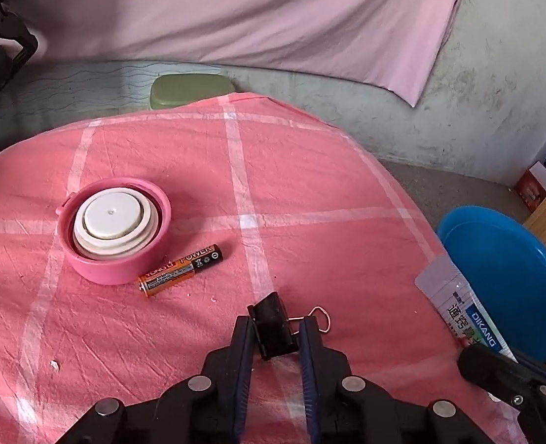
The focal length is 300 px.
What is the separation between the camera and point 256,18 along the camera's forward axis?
0.728 meters

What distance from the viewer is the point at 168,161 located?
178mm

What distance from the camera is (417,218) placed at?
0.191m

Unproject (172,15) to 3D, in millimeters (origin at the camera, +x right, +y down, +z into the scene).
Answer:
(-276, -586, 671)

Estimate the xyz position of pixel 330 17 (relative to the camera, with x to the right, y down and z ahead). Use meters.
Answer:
(0.169, -0.620, 0.750)

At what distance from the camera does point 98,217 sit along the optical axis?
0.121 meters

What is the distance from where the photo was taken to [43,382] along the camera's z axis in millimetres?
76

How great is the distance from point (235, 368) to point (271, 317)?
0.035 meters

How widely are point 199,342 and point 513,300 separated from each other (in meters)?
0.455

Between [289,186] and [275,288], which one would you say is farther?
[289,186]

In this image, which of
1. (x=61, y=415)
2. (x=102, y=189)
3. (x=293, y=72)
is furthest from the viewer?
(x=293, y=72)

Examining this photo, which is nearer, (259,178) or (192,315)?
(192,315)

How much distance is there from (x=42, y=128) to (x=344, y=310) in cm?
118.8

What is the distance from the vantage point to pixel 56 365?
83mm

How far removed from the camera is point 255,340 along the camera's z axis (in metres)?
0.110

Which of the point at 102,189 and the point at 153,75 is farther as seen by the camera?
the point at 153,75

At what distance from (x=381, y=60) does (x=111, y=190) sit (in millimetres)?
1036

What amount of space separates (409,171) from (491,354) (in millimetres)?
1333

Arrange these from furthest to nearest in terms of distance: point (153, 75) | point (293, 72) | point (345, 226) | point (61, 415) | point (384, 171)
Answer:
point (293, 72) > point (153, 75) > point (384, 171) > point (345, 226) > point (61, 415)

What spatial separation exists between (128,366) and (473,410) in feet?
0.490

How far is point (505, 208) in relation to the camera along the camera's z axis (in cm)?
136.9

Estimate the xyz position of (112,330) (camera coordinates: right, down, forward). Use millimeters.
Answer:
(-63, 41, 102)

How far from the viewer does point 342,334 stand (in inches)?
4.67
